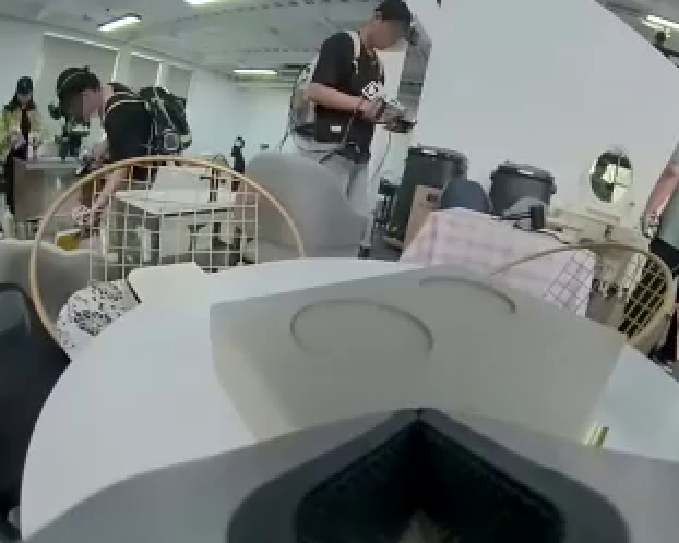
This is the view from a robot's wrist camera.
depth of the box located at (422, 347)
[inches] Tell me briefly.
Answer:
Roughly 6.9 inches.
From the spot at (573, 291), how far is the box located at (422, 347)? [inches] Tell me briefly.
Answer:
That's roughly 43.7 inches.
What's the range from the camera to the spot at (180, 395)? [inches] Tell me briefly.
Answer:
It's roughly 7.8 inches from the lens.
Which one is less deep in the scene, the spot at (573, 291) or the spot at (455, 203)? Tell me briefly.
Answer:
The spot at (573, 291) is nearer the lens.
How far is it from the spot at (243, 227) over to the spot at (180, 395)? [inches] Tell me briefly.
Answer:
My estimate is 37.9 inches.
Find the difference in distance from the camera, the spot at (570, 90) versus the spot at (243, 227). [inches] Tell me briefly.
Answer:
Roughly 58.8 inches.
